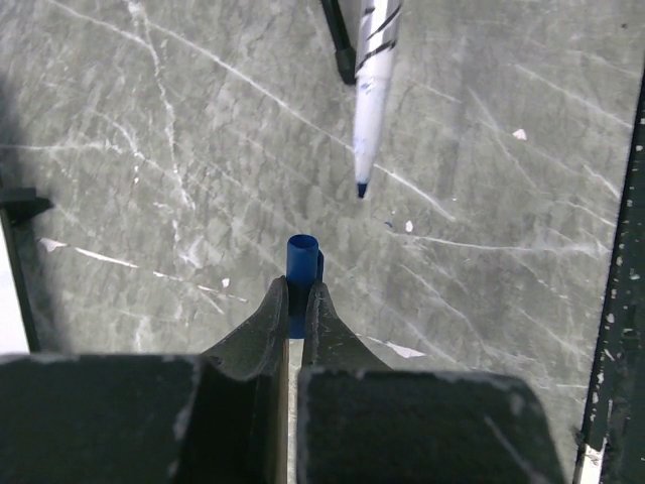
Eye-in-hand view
range the spot at pixel 178,158 to the spot at pixel 592,158 (mm) ... 315
the spot at pixel 311,44 camera depth (mm) ... 332
the spot at pixel 453,182 distance from viewpoint (mm) ... 288
depth order the spot at pixel 559,303 vs the spot at pixel 150,301 - farther ... spot at pixel 150,301
